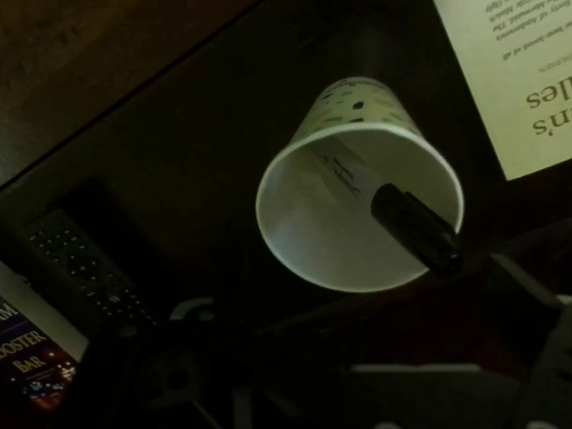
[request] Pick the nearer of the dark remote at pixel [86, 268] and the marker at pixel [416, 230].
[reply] The marker is the nearer one.
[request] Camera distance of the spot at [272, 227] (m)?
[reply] Estimated at 0.206 m.
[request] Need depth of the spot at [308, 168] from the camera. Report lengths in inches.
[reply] It's roughly 10.1 in from the lens.
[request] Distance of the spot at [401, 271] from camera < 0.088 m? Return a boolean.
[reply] False
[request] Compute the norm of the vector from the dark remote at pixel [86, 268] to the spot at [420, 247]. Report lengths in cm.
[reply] About 27.3 cm apart.
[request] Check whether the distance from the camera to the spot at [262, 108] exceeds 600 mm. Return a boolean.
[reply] False
